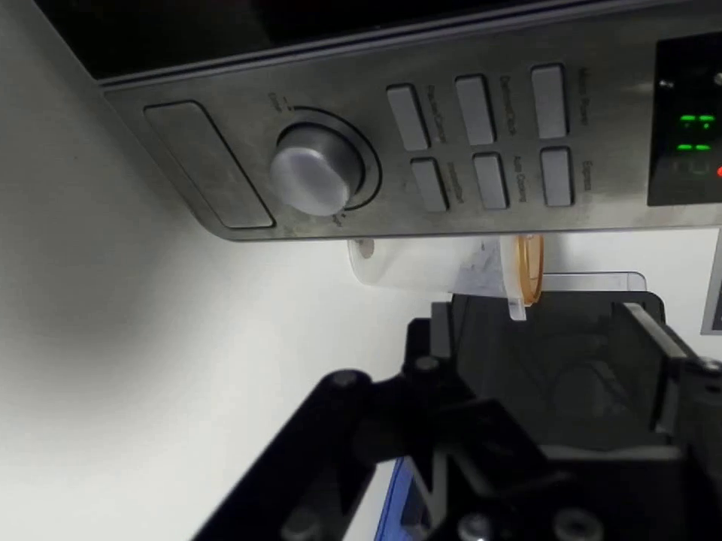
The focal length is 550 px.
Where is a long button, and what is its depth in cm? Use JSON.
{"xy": [401, 95], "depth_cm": 15.9}
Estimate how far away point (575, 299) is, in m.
0.571
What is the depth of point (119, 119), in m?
0.207
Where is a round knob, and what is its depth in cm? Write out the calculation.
Pixel: (317, 166)
Opposite edges: (276, 150), (357, 190)
Size in the image = √((357 − 276)² + (190 − 150)²) = 90 px
True size ≈ 2.8 cm
Depth = focal length × true size / size in the image = 550 × 2.8 / 90 = 17.1 cm
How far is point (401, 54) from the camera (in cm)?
15.1
